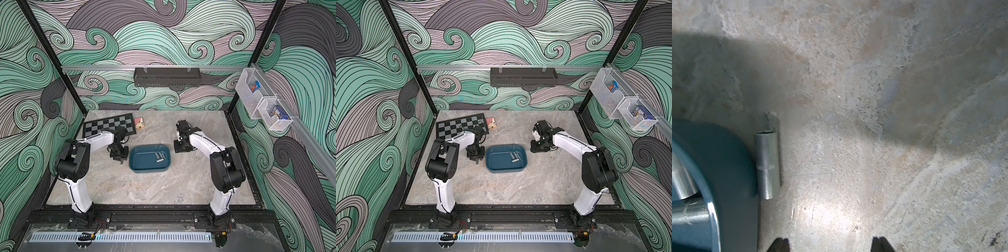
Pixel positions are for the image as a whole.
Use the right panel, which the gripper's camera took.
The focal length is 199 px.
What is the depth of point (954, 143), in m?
0.137
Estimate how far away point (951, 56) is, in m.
0.128
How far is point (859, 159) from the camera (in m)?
0.147
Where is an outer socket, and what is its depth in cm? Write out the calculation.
Location: (766, 168)
Endpoints: (765, 130), (770, 199)
Span in pixels = sqrt((770 - 765)^2 + (199 - 130)^2) = 69 px
Actual span: about 4.7 cm
Distance from the camera = focal length * actual span / span in pixels = 199 * 4.7 / 69 = 13.6 cm
